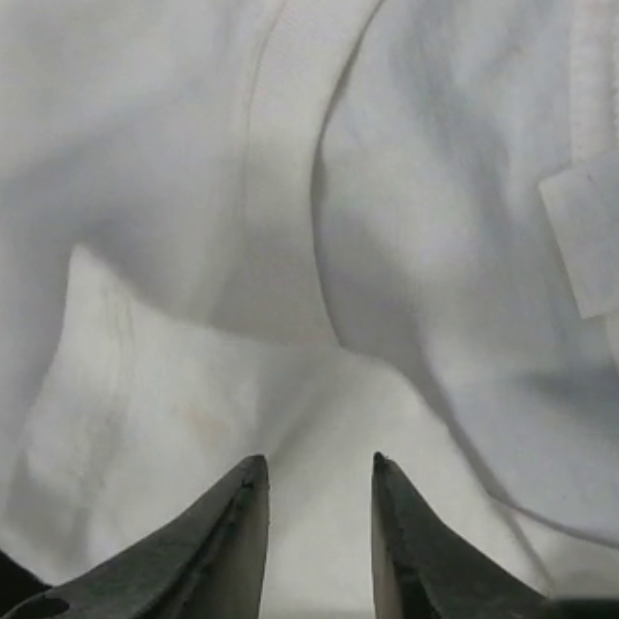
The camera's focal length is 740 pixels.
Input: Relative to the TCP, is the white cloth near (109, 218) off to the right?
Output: no
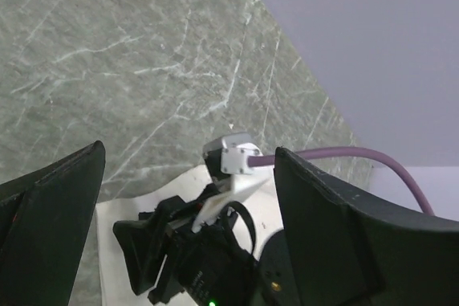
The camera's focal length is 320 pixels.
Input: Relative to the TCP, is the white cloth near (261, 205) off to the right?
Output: yes
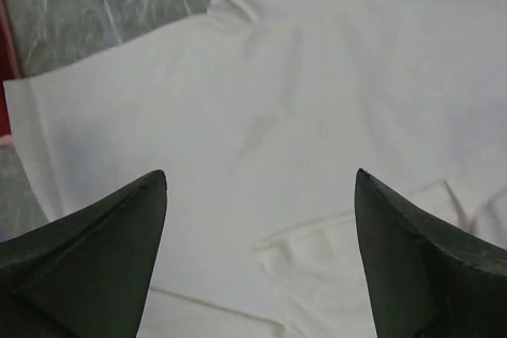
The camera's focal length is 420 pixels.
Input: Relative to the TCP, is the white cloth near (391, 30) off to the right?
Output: yes
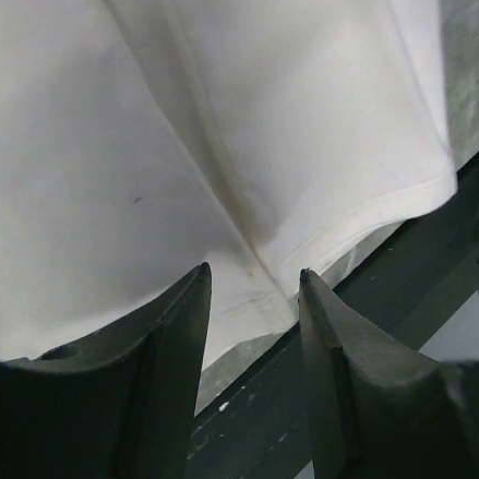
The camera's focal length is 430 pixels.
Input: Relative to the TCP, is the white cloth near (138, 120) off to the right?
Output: no
